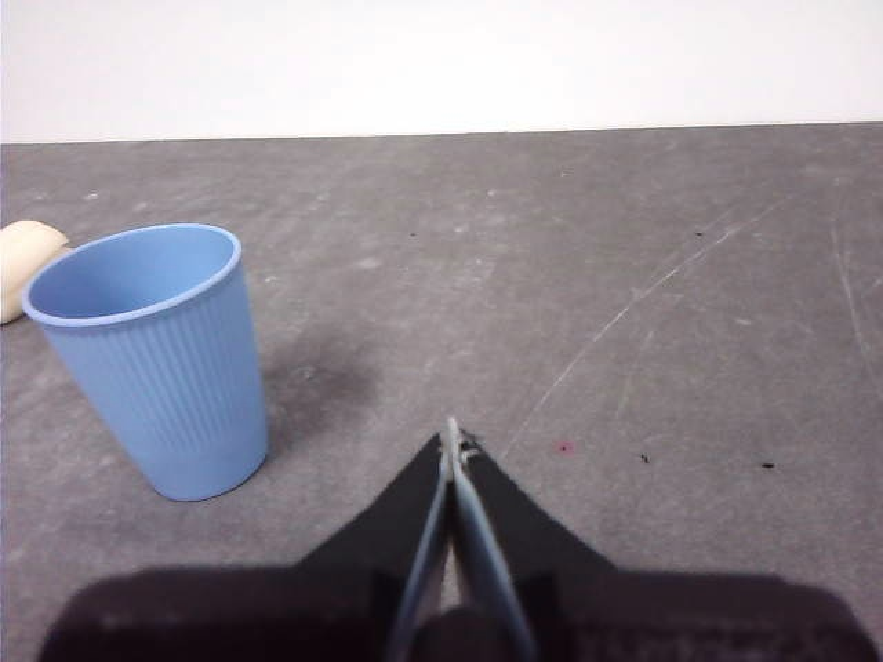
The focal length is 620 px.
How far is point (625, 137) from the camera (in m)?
0.671
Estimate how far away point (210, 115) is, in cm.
76.3
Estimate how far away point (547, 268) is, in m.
0.445
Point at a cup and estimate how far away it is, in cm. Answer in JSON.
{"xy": [152, 350], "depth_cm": 23.4}
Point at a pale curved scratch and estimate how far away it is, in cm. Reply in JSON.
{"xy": [767, 210], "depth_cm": 49.5}
